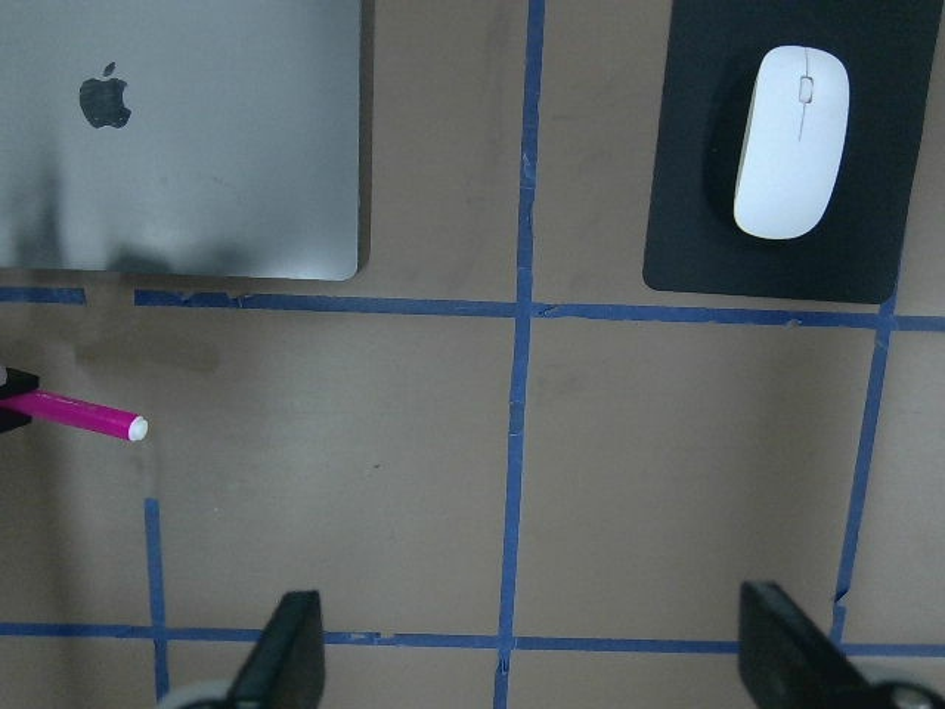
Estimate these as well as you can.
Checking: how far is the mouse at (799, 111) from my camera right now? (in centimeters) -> 39.9
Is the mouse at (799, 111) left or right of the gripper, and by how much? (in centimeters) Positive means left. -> -17.7
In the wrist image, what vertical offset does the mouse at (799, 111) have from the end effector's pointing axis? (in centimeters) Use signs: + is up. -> 17.8
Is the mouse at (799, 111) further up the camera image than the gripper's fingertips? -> yes
